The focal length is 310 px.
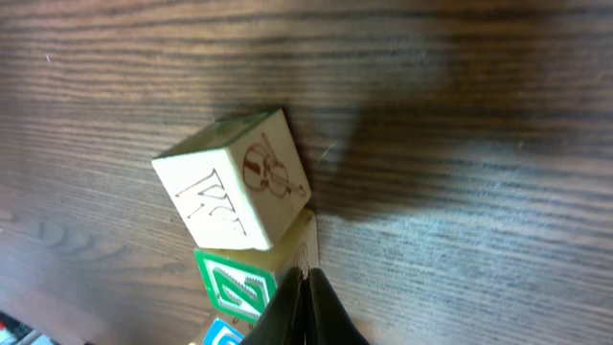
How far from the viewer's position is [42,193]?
20.0 cm

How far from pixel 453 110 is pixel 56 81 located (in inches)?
6.22

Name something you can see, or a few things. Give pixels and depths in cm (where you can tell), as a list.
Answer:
- green-faced block (233, 293): 9.9 cm
- table (460, 239): 9.1 cm
- whitish cube (230, 187): 7.7 cm
- blue-faced block (222, 336)

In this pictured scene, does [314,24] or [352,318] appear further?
[352,318]

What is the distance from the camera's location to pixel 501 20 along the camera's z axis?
62mm

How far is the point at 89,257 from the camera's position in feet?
0.73

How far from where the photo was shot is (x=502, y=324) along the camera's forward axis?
0.328 ft

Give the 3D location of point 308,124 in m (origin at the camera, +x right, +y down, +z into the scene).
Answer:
(0.002, -0.014, 0.093)

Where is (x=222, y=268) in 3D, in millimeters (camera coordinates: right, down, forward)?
(-25, 30, 95)

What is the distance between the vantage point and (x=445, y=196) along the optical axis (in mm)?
86

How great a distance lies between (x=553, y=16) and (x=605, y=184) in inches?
1.55

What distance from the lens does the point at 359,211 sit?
10.1 centimetres

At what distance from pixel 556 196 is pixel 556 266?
0.02 m

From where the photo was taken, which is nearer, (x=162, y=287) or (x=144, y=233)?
(x=144, y=233)

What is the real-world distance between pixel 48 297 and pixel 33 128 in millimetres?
265

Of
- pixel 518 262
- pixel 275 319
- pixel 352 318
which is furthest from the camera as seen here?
pixel 352 318

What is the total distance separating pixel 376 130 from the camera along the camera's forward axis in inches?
3.35

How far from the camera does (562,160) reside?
70mm
